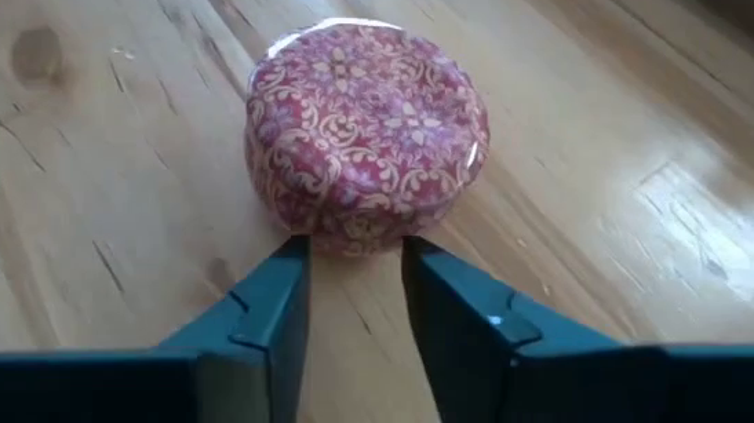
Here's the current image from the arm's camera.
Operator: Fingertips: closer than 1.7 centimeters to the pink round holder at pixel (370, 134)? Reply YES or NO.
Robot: NO.
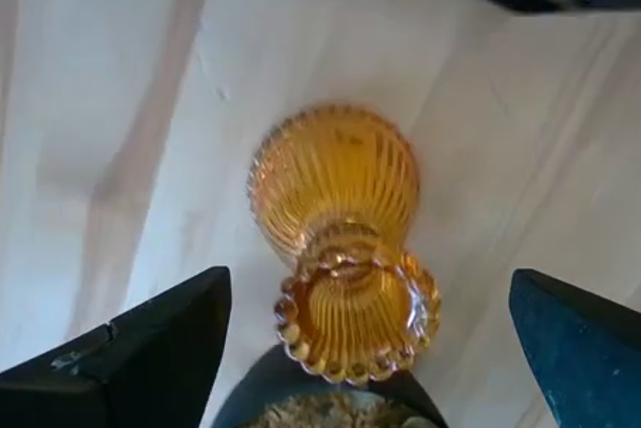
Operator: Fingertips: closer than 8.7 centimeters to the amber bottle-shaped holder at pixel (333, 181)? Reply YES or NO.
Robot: YES.
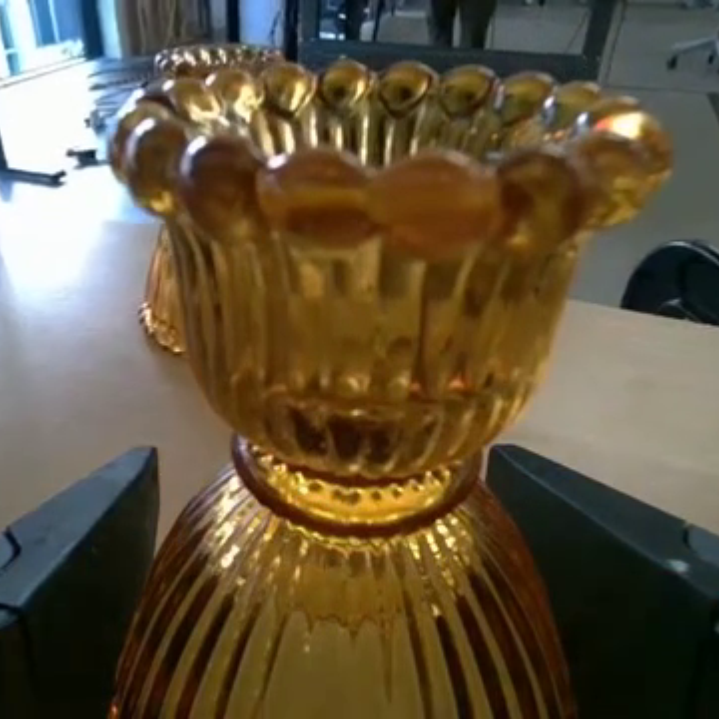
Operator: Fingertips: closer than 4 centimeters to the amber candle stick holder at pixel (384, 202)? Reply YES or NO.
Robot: NO.
